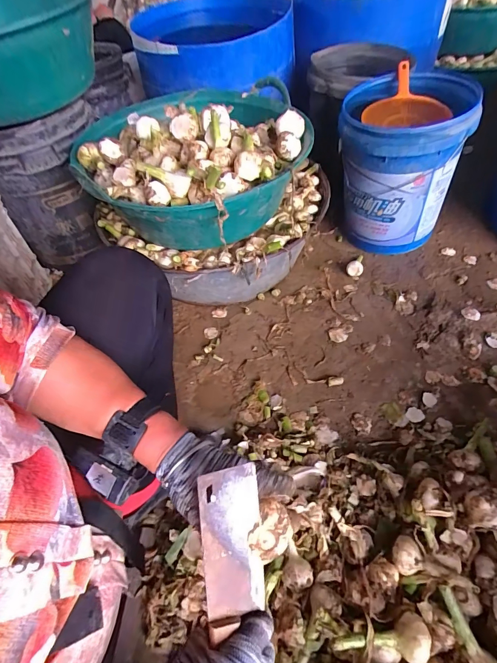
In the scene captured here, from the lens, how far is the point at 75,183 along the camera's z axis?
0.91 meters

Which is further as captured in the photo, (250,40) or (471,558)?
(250,40)

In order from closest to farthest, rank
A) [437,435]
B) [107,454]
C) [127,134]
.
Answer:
[107,454], [437,435], [127,134]

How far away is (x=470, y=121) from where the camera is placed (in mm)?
779

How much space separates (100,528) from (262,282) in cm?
69.4

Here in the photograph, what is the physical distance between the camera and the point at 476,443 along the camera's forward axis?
649 mm

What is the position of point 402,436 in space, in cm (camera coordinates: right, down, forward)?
(31.6, 21.6, 71.6)

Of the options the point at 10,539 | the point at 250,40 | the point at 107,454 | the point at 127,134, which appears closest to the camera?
the point at 10,539

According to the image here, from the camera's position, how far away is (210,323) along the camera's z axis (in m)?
0.96

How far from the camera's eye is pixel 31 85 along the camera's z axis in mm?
709

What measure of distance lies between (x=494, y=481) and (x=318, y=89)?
1155 mm

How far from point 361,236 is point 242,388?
635 mm

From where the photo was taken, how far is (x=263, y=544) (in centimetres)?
31.6

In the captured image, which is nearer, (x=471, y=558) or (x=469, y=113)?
(x=471, y=558)

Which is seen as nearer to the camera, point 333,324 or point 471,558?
point 471,558

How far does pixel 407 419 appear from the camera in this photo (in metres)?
0.74

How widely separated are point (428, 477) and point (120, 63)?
1469mm

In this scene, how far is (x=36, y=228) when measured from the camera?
986 mm

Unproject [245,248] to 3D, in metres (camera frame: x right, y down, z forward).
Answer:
(-0.006, -0.196, 0.823)

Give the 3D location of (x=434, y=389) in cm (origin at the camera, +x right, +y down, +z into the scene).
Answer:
(41.8, 13.0, 78.2)

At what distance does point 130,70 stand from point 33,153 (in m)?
0.64

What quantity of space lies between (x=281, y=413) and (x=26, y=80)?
0.86 m

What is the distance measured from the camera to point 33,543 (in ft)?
0.73
